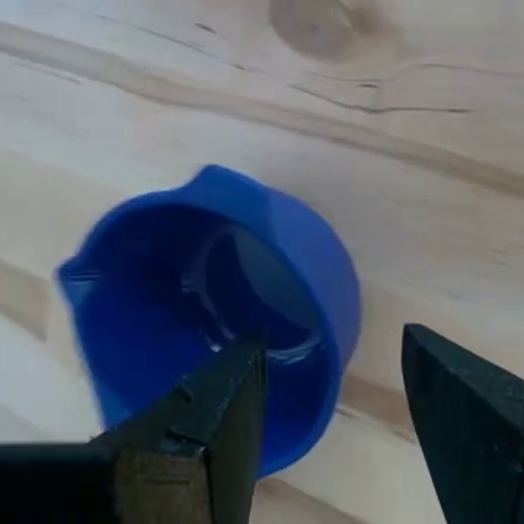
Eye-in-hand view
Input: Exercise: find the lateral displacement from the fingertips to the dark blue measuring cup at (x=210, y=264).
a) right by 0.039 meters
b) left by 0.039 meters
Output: b
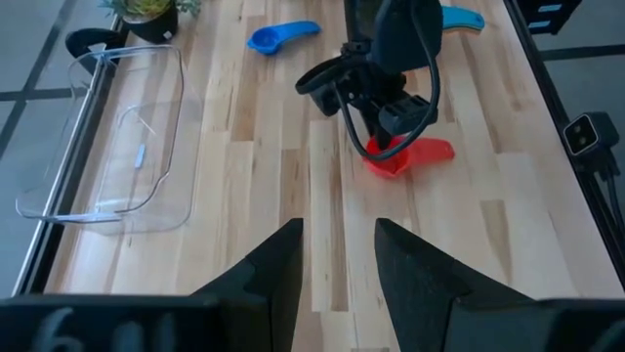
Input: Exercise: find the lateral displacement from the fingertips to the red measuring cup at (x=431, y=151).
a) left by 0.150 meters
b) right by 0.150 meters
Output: b
